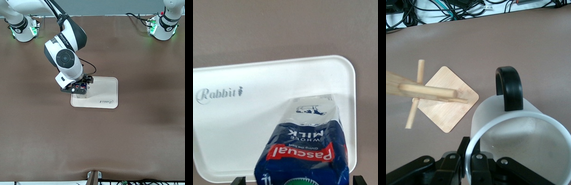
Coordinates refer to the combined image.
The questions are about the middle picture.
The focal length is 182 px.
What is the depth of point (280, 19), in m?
0.278
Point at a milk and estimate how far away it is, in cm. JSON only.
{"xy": [306, 169], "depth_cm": 11.9}
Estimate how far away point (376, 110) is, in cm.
31.6
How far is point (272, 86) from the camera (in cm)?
30.2
